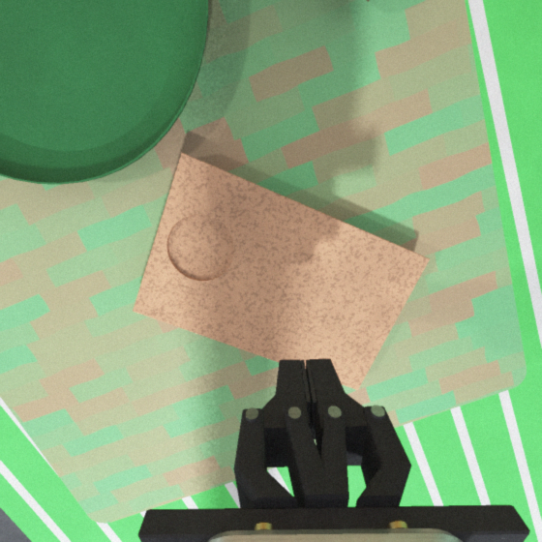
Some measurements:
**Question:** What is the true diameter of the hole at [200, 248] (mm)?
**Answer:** 45

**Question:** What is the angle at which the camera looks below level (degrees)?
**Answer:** 77

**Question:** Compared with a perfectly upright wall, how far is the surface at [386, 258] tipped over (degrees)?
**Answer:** 90

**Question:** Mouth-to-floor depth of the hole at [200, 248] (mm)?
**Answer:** 3

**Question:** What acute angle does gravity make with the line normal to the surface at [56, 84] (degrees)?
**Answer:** 0

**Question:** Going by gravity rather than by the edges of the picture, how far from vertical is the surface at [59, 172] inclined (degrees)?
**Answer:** 57

